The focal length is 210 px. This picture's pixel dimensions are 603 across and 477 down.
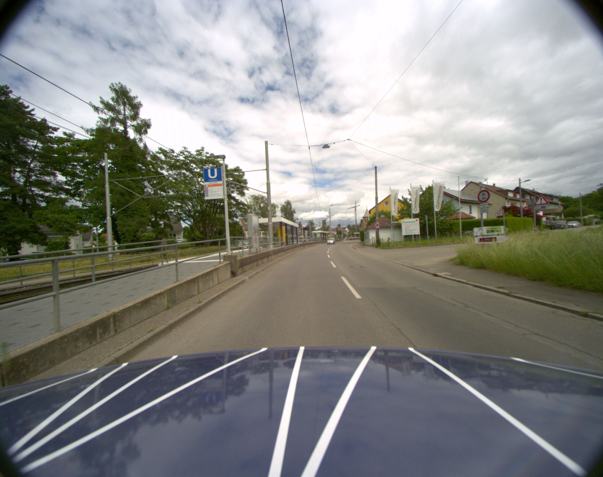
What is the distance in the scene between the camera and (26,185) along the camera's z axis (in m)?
21.9

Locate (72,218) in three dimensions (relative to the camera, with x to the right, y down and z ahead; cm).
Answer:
(-2189, -212, 2010)

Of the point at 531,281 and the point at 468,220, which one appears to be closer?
the point at 531,281

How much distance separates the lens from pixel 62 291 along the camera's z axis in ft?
30.7

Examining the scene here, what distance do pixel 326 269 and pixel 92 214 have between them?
1199 inches

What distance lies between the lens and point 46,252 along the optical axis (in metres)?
36.1

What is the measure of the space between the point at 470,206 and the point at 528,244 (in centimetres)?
3476

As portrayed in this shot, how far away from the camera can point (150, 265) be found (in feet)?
58.3

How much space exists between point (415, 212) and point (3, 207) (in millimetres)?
40229

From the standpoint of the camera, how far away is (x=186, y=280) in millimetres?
5724

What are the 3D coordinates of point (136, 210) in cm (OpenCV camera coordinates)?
(-1726, -316, 2205)

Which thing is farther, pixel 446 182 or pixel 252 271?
pixel 446 182

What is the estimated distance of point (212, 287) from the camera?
21.0 ft

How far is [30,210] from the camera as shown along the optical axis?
21603 millimetres

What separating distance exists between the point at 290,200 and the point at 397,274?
210ft

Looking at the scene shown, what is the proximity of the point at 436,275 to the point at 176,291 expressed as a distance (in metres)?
9.09

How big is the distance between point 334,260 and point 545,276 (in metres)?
10.8

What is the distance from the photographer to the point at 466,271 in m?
8.73

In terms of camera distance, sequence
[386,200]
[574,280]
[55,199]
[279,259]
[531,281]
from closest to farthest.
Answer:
[574,280] < [531,281] < [279,259] < [55,199] < [386,200]

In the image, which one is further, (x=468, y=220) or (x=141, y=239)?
(x=468, y=220)

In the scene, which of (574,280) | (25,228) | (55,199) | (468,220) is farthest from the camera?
(468,220)

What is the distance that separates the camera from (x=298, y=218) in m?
67.7

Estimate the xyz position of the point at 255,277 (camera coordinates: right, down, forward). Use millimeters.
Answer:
(-2050, 1587, 9224)
